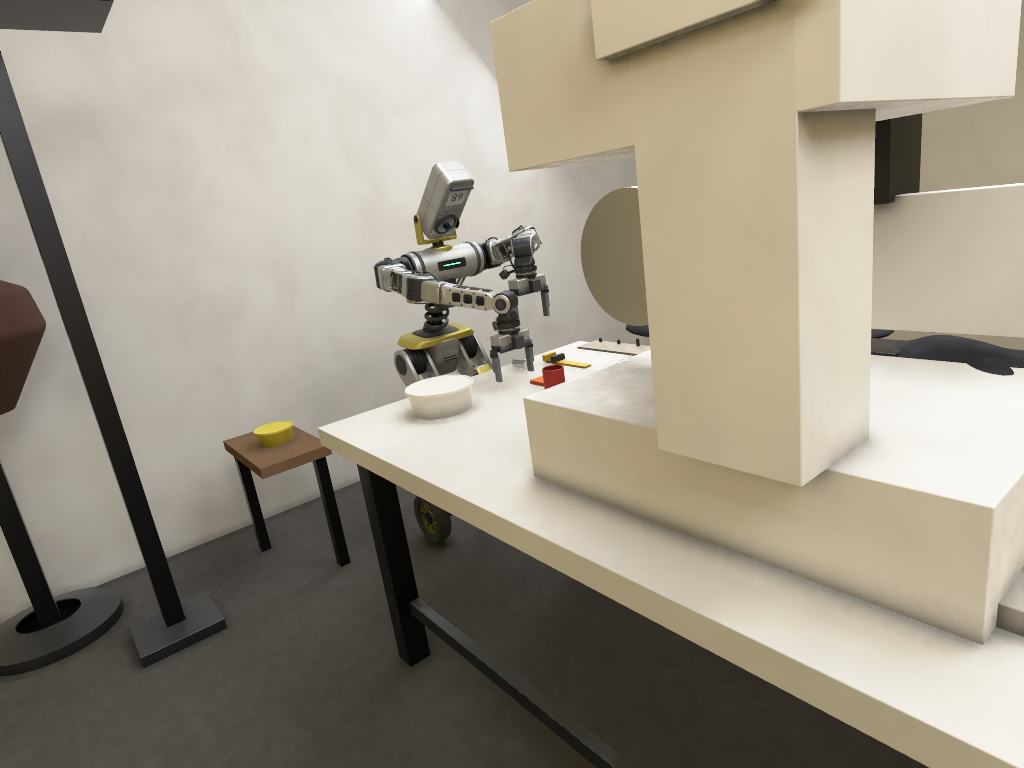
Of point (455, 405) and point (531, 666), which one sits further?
point (531, 666)

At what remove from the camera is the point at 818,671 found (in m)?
0.653

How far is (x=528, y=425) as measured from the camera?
1175 millimetres

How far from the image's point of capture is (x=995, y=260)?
969mm

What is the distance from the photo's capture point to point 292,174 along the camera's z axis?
283.1cm

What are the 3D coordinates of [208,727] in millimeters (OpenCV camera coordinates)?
(-833, 942, 1725)

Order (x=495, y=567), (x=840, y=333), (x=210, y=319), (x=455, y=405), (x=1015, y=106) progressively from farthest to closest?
(x=1015, y=106) > (x=210, y=319) > (x=495, y=567) > (x=455, y=405) > (x=840, y=333)

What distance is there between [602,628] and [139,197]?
7.722 feet

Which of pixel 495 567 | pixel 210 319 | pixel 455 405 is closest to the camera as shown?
pixel 455 405

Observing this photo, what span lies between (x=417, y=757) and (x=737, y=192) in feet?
4.886

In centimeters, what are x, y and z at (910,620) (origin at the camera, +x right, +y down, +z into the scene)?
(44.6, 26.5, 70.3)

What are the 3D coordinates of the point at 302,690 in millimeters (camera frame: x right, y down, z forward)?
(-604, 884, 1814)

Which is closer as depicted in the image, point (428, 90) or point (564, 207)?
point (428, 90)

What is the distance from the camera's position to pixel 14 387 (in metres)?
2.038

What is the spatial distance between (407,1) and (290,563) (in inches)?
104.96

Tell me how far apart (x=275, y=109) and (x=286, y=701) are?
2346mm

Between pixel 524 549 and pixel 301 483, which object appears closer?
pixel 524 549

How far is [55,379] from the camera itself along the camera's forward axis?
238.7 cm

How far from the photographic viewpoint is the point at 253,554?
2.641 metres

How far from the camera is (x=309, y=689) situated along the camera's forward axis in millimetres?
1814

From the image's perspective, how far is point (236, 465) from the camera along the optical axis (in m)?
2.568

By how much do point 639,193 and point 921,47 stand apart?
1.028ft

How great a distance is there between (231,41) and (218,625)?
7.535 feet
